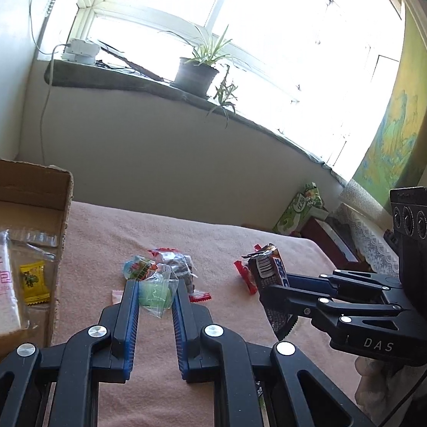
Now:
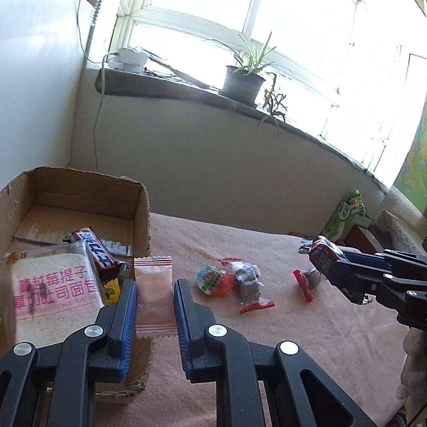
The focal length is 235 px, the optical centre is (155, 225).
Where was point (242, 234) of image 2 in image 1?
[180, 224]
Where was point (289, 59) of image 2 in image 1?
[246, 52]
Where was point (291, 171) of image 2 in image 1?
[243, 163]
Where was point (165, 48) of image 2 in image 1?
[123, 40]
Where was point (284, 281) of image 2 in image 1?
[225, 273]
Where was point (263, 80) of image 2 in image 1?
[217, 71]
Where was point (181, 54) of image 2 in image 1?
[139, 47]
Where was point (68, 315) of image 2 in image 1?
out of view
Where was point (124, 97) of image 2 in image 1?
[71, 88]
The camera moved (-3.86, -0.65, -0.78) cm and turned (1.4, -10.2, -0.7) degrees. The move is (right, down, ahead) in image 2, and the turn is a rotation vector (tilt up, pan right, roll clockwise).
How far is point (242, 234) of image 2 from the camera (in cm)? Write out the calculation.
Same point in image 1: (180, 224)
Lens distortion: too large to triangulate
Depth by eye ≈ 38.3 cm
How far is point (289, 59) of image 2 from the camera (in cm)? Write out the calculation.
Same point in image 1: (246, 52)
Lens distortion: too large to triangulate
Depth by eye ≈ 107.3 cm
